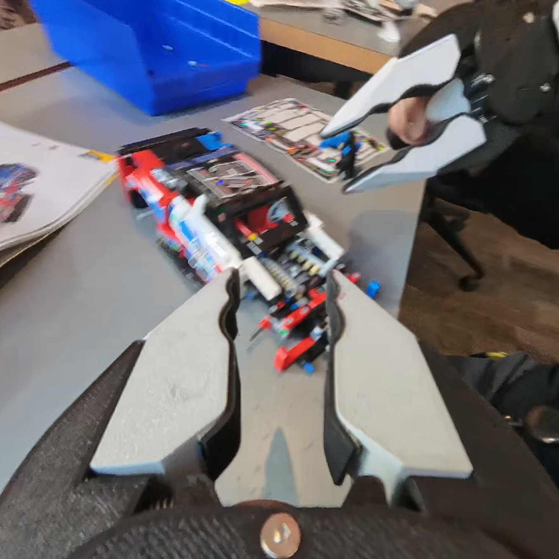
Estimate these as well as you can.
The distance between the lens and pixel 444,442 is 6.4 cm.
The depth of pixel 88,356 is 24.2 cm.
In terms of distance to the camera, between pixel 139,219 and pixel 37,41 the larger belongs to pixel 37,41.
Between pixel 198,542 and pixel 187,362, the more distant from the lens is pixel 187,362.
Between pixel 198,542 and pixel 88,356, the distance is 23.4 cm.
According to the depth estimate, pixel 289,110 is 56.2 cm from the camera.
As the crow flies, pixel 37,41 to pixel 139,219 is 50.8 cm.
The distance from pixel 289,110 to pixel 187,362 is 56.1 cm.
